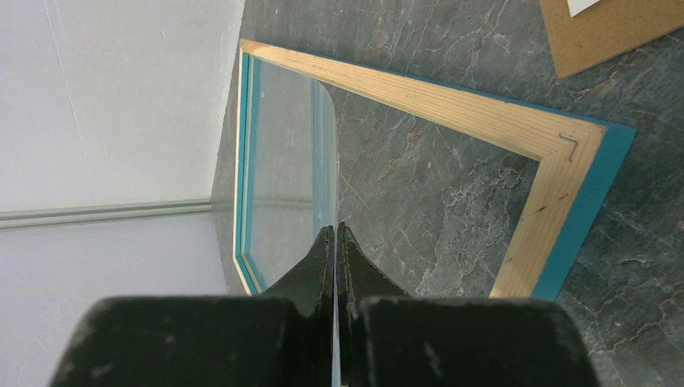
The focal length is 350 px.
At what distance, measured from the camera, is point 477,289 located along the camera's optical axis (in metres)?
0.170

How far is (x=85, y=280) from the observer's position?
0.716 meters

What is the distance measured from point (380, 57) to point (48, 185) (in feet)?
2.496

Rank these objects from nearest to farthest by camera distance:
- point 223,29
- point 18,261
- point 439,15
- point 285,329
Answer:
point 285,329 < point 439,15 < point 223,29 < point 18,261

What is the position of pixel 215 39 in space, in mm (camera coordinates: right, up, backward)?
(-196, 245, -545)

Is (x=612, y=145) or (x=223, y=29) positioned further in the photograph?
(x=223, y=29)

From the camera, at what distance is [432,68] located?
185 millimetres

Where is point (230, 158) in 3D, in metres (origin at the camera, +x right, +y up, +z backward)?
(-0.199, 0.066, -0.632)

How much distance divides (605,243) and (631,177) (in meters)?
0.024

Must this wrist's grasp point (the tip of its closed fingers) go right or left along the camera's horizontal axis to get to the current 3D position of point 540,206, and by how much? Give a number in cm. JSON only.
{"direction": "right", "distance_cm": 7.1}

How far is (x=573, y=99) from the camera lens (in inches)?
4.97

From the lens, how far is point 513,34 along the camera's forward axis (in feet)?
0.474

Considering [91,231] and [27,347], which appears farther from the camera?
[91,231]

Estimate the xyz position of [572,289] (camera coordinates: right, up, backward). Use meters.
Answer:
(0.088, -0.036, -0.131)

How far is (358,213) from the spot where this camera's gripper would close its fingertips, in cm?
11.2

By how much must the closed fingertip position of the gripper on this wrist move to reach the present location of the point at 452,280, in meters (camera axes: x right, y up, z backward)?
(0.061, -0.029, -0.035)

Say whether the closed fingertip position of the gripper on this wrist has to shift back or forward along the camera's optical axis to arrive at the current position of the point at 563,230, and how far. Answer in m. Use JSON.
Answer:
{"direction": "back", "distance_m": 0.034}

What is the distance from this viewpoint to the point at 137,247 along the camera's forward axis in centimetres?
79.1

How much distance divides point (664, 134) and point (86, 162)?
32.06 inches

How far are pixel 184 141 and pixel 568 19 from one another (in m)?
0.706

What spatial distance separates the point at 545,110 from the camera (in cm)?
13.3

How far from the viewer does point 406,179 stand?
21.1 centimetres

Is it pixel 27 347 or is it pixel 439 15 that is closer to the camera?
pixel 439 15

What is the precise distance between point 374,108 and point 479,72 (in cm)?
8.5

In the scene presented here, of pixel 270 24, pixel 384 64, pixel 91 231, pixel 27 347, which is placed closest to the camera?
pixel 384 64

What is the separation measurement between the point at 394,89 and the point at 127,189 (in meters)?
0.769

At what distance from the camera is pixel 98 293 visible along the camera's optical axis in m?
0.710
